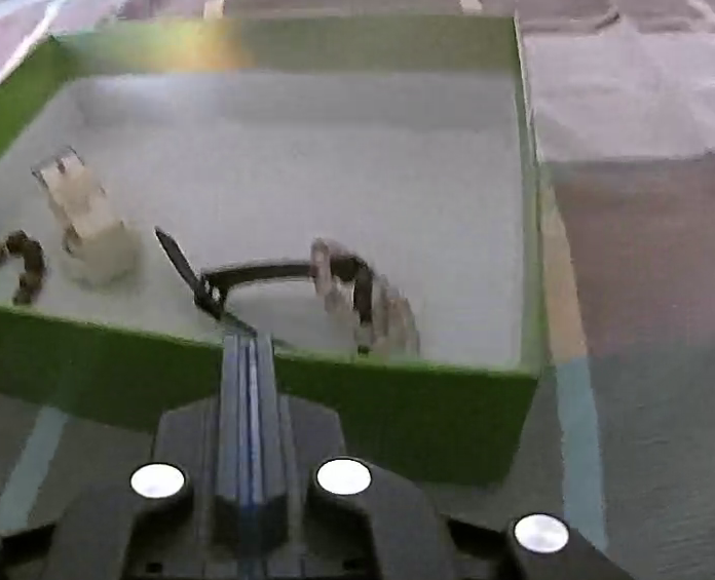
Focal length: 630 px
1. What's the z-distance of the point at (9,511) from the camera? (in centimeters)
21.4 centimeters
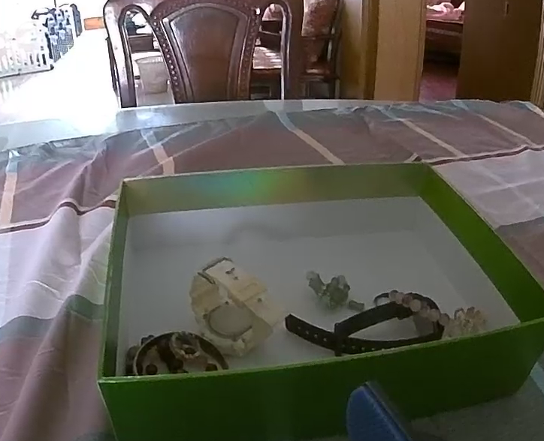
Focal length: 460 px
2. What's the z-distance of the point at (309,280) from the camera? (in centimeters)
35.3 centimeters
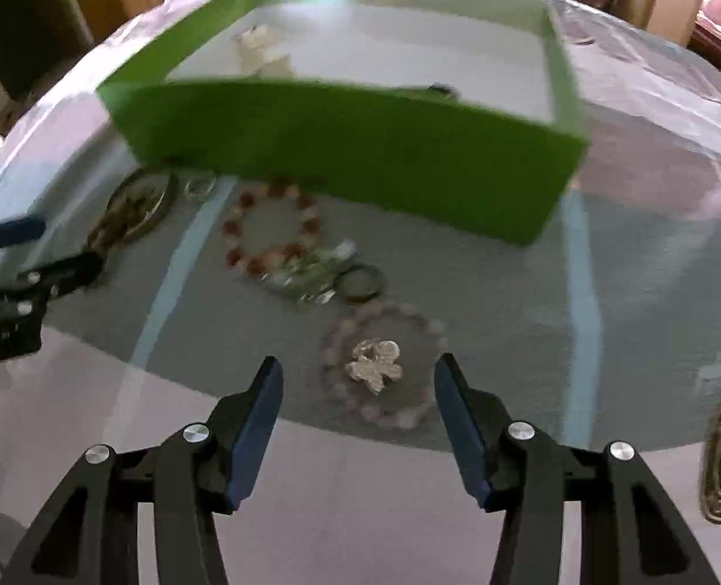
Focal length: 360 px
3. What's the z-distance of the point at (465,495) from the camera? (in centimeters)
12.1 centimeters
